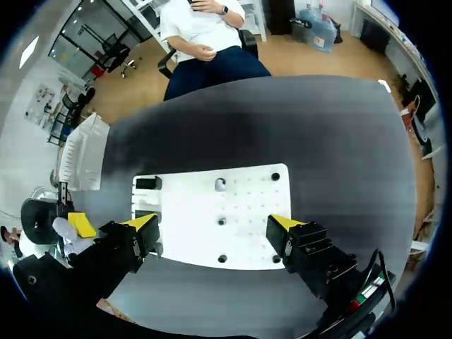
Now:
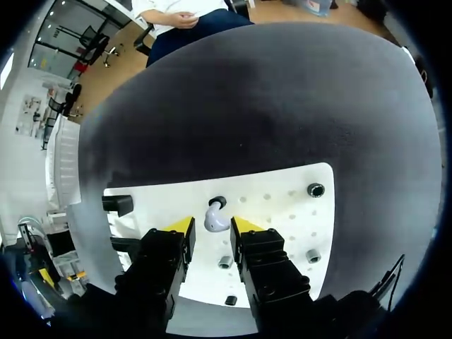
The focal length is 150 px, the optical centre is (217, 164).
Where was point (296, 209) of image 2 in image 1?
[266, 188]
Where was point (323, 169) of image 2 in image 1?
[281, 166]
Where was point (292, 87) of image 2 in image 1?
[269, 122]
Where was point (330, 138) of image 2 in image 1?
[288, 150]
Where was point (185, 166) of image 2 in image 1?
[203, 162]
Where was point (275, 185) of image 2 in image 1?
[253, 173]
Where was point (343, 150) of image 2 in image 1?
[297, 157]
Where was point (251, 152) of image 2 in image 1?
[241, 156]
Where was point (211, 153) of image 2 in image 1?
[219, 156]
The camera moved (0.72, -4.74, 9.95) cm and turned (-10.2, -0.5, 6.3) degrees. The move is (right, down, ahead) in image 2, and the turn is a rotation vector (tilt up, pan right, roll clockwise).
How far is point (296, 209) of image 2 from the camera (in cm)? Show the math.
Same point in image 1: (266, 188)
Lens distortion: too large to triangulate
Estimated depth ~ 10.5 cm
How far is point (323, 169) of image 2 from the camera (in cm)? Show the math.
Same point in image 1: (281, 166)
Lens distortion: too large to triangulate
Estimated depth ~ 9.9 cm
